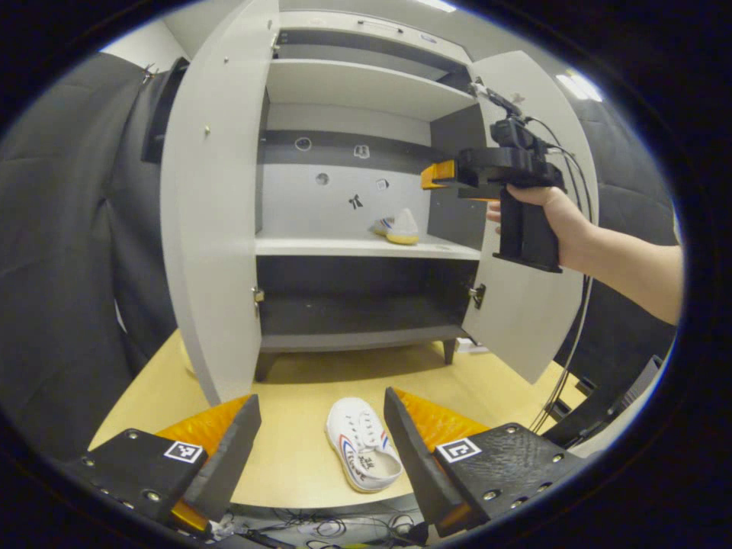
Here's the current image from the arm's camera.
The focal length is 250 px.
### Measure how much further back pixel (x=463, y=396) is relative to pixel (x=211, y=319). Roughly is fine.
11 inches

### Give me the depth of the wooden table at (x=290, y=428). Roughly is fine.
13 inches

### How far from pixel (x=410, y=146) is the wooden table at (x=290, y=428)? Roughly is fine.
33 inches

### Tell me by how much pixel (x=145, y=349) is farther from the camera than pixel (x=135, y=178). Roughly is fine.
8 inches

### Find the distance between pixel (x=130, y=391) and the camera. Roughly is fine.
10 inches

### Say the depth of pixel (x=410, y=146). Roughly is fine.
25 inches

